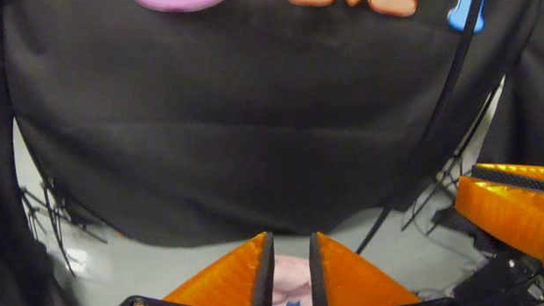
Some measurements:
(1) Which of the point at (119, 195) and the point at (430, 222) is at the front, depth-wise?
Solution: the point at (119, 195)
(2) I want the depth gap: how far behind the point at (136, 103) is the point at (499, 129) in mm? Roughly is fine.
Solution: around 89 millimeters
(3) What depth does the camera see the point at (277, 38) at in mm? Roughly is fine.
Solution: around 541 millimeters
(4) Length of the straight line joining the point at (119, 195) and the point at (190, 200) in mm? Roughly is fine.
Solution: around 231 millimeters
(5) If I'm looking through this camera, how far away is the point at (520, 91) in mm? Roughly is fine.
Solution: around 609 millimeters
(6) What's the distance from my viewpoint to the point at (190, 200) in mm? Roughly is fine.
Solution: around 806 millimeters
